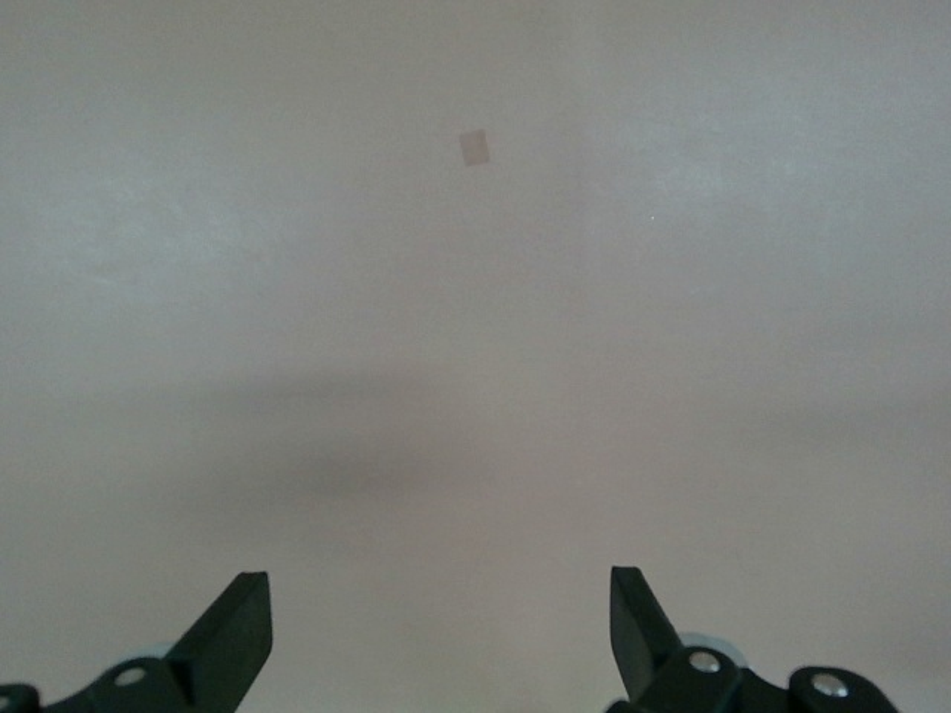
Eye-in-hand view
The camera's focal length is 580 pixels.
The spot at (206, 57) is 0 millimetres above the table.
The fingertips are 407 millimetres off the table.
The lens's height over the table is 555 millimetres.
